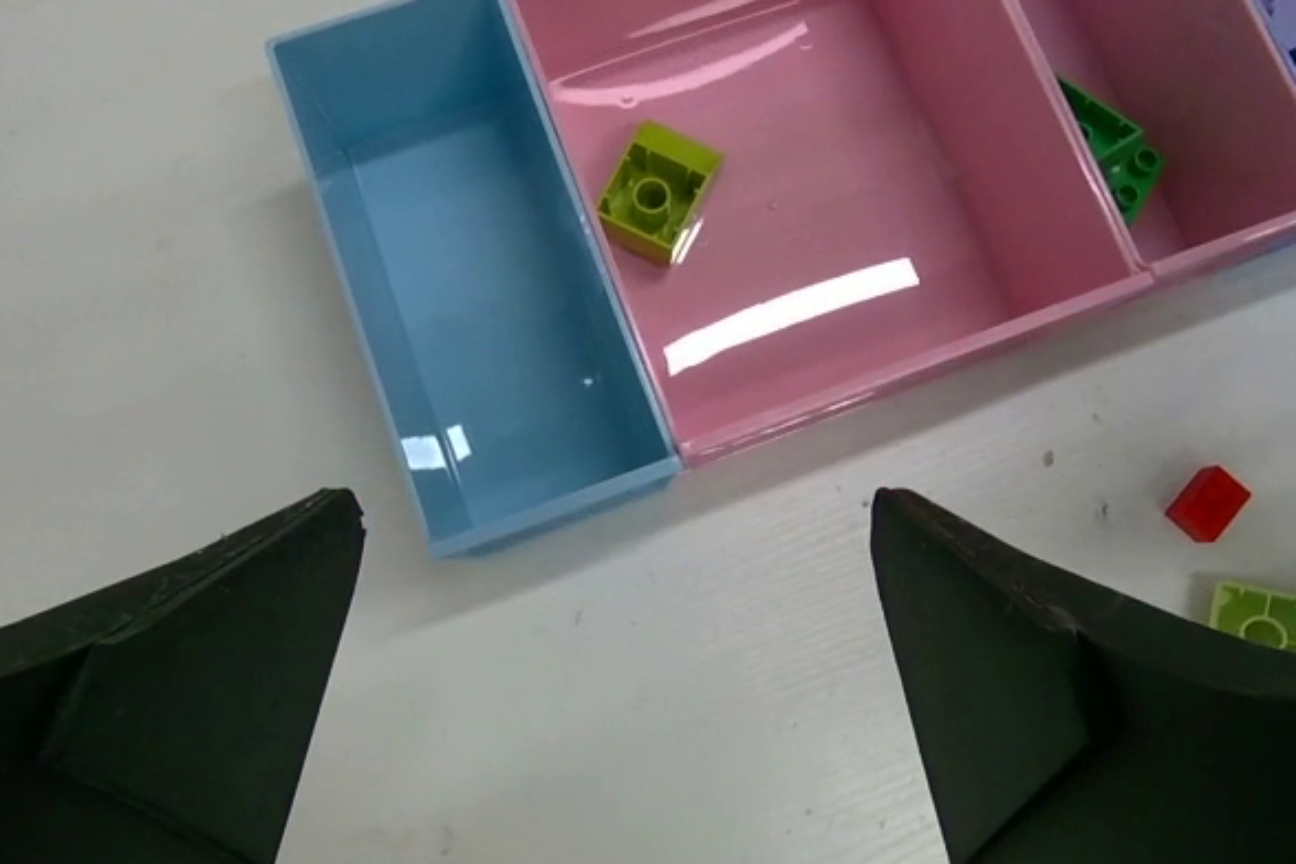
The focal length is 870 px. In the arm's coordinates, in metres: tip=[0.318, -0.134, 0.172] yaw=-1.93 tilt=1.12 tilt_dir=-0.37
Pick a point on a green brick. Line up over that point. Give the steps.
Green brick: at (649, 208)
Spot straight below the gripper: (621, 562)
Offset right in the picture ≈ 0.011 m
Offset up in the picture ≈ 0.127 m
Picture right, in the arm's axes = (cos(yaw), sin(yaw)) = (cos(-1.93), sin(-1.93)) = (-0.352, -0.936)
Picture up, in the arm's axes = (-sin(yaw), cos(yaw)) = (0.936, -0.352)
Move = offset right × picture right + offset up × picture up = 0.011 × (-0.352, -0.936) + 0.127 × (0.936, -0.352) = (0.115, -0.055) m
Goal = tip + move = (0.318, -0.134) + (0.115, -0.055) = (0.433, -0.189) m
Length of the move = √(0.115² + (-0.055)²) = 0.127 m
Lined up to begin with (within 0.02 m)? 0.127 ≥ 0.02, so no
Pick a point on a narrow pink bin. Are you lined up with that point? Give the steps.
Narrow pink bin: at (909, 214)
Spot straight below the gripper: (621, 562)
Offset right in the picture ≈ 0.110 m
Offset up in the picture ≈ 0.129 m
Picture right, in the arm's axes = (cos(yaw), sin(yaw)) = (cos(-1.93), sin(-1.93)) = (-0.352, -0.936)
Picture up, in the arm's axes = (-sin(yaw), cos(yaw)) = (0.936, -0.352)
Move = offset right × picture right + offset up × picture up = 0.110 × (-0.352, -0.936) + 0.129 × (0.936, -0.352) = (0.082, -0.148) m
Goal = tip + move = (0.318, -0.134) + (0.082, -0.148) = (0.400, -0.282) m
Length of the move = √(0.082² + (-0.148)²) = 0.169 m
Lined up (within 0.02 m)? 0.169 ≥ 0.02, so no
